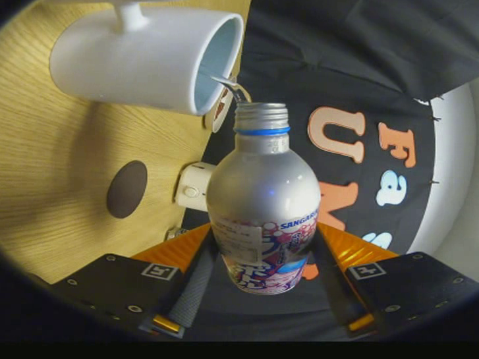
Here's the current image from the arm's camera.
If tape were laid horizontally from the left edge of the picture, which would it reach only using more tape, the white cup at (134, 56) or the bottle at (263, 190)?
the bottle
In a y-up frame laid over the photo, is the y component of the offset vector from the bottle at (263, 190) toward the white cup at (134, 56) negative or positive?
positive
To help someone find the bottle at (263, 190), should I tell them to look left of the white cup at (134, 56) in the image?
no
